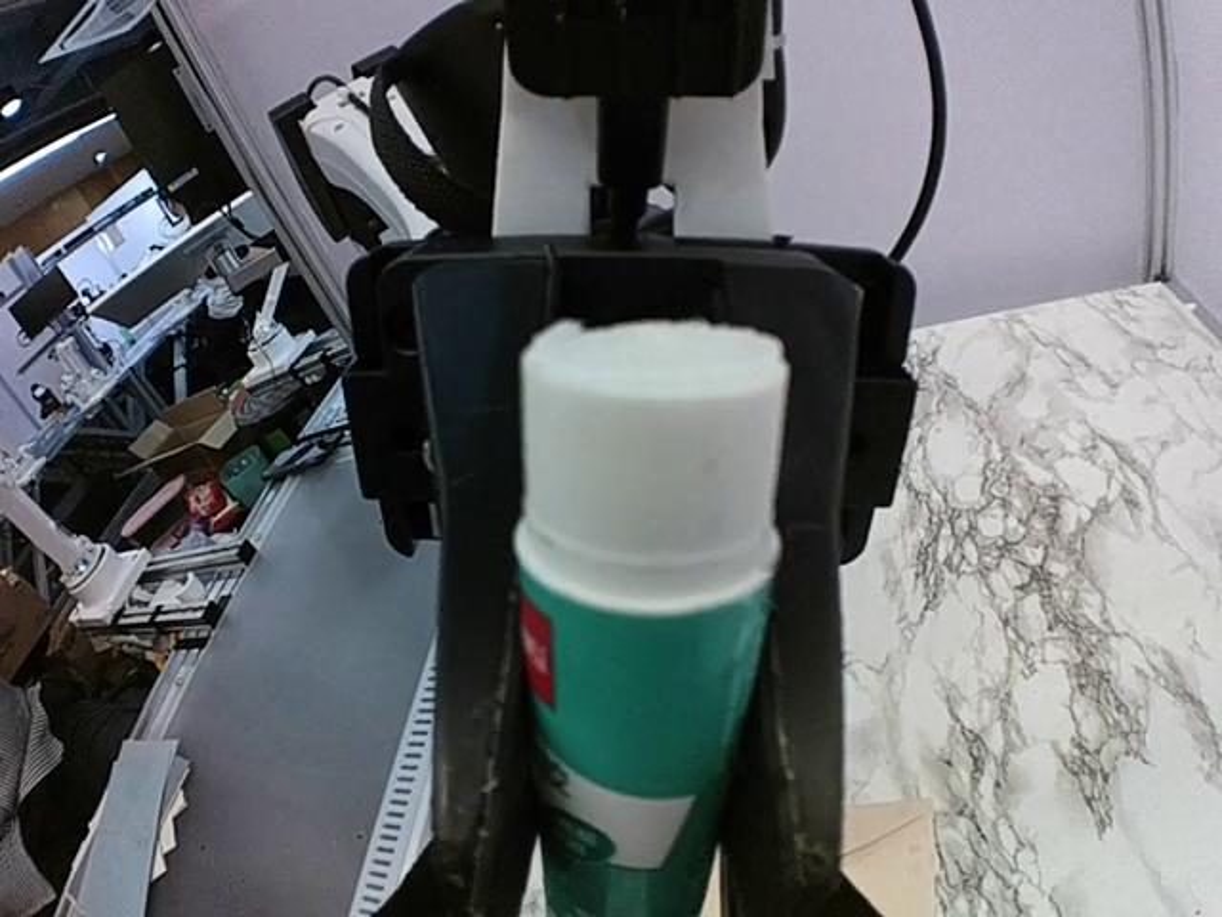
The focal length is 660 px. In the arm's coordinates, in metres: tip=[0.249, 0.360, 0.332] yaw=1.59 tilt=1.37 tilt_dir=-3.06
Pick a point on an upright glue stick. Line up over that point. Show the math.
Upright glue stick: pixel (640, 631)
Where the gripper would land: (602, 788)
Gap right in the picture ≈ 0.023 m
Gap up in the picture ≈ -0.015 m (measured in the arm's xy plane; from this camera angle, the point appears above the landing spot)
Picture right, in the arm's axes = (cos(yaw), sin(yaw)) = (cos(1.59), sin(1.59)) = (-0.019, 1.000)
Picture up, in the arm's axes = (-sin(yaw), cos(yaw)) = (-1.000, -0.019)
Move = gap right * picture right + gap up * picture up = 0.023 * (-0.019, 1.000) + (-0.015) * (-1.000, -0.019) = (0.015, 0.023) m
New position = tip + move = (0.249, 0.360) + (0.015, 0.023) = (0.264, 0.383) m
Distance to move = sqrt(0.015^2 + 0.023^2) = 0.027 m
Already lined up (within 0.02 m)? 0.027 >= 0.02, so no
